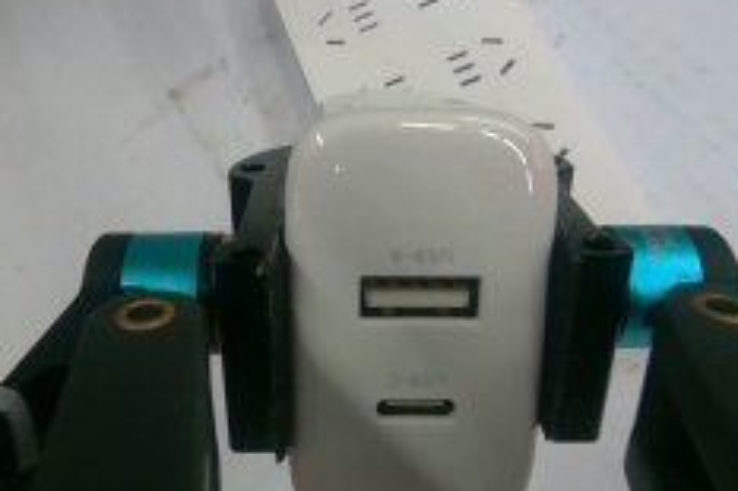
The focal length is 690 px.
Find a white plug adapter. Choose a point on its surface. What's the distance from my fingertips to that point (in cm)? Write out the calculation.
Where the fingertips would meet: pixel (392, 280), depth: about 11.2 cm
White plug adapter: pixel (419, 188), depth: about 8.6 cm
Ahead = object depth - fingertip depth = 8.6 - 11.2 = -2.6 cm
Right of the fingertips: about 0.1 cm
Down from the fingertips: about -1.3 cm
Total distance = sqrt(ahead^2 + right^2 + down^2) = sqrt((-2.6)^2 + 0.1^2 + (-1.3)^2) = 2.9 cm
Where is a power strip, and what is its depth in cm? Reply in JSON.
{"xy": [407, 20], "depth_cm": 26.8}
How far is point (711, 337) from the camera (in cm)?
7.2
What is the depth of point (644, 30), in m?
0.278
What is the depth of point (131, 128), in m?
0.314
